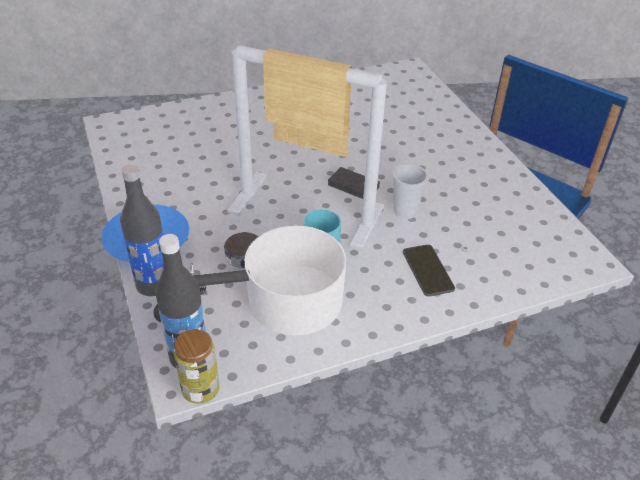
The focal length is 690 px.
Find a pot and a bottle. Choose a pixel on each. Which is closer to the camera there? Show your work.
Pot: pixel (291, 274), depth: about 149.2 cm
Bottle: pixel (141, 233), depth: about 132.5 cm
Comparison: 132.5 < 149.2
Closer: bottle
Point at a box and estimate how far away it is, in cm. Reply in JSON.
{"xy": [349, 182], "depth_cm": 170.3}
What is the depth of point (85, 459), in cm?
215.0
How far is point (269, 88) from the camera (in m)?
1.443
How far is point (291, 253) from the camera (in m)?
1.487
